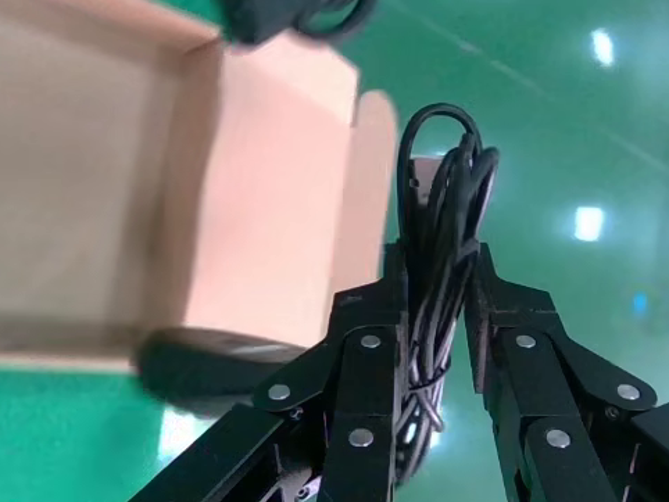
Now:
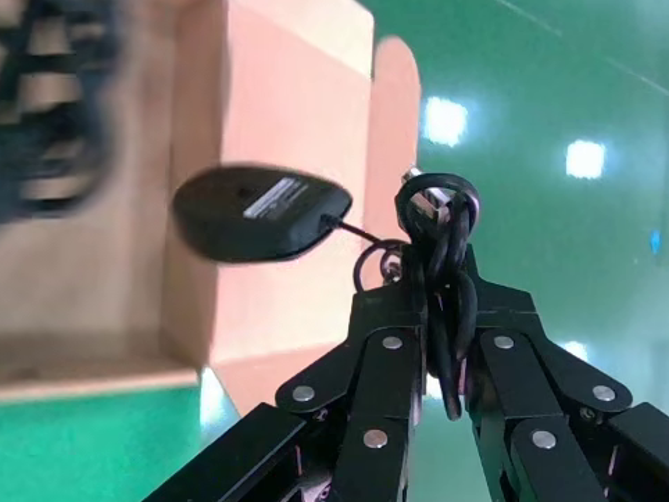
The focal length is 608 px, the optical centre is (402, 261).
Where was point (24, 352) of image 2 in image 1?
[15, 331]
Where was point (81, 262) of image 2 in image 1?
[75, 259]
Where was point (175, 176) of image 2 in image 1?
[167, 193]
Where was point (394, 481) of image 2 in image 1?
on the gripper
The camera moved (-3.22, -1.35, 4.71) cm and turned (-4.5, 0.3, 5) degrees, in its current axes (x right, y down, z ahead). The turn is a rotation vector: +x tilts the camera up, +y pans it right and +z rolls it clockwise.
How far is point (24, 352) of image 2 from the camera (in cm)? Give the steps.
In image 1: (15, 331)
Lens distortion: small
Without the rotation = (15, 331) rotated by (4.5, -0.3, -5) degrees = (19, 317)
Shift in y = 317 - 352 = -35 px
Pixels from centre = 317 - 261 = 56 px
Depth = (focal length · move down - pixels from centre · move ahead) / shift = (608 · (-1.35) - 56 · 4.71) / (-35) = (-820.8 - 263.76) / (-35) = -1084.56 / (-35) = 31.0 cm
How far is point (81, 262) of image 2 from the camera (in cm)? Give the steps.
In image 1: (75, 259)
Lens distortion: small
Without the rotation = (75, 259) rotated by (4.5, -0.3, -5) degrees = (69, 240)
Shift in y = 240 - 262 = -22 px
Pixels from centre = 240 - 261 = -21 px
Depth = (focal length · move down - pixels from centre · move ahead) / shift = (608 · (-1.35) - (-21) · 4.71) / (-22) = (-820.8 - (-98.91)) / (-22) = -721.89 / (-22) = 32.8 cm
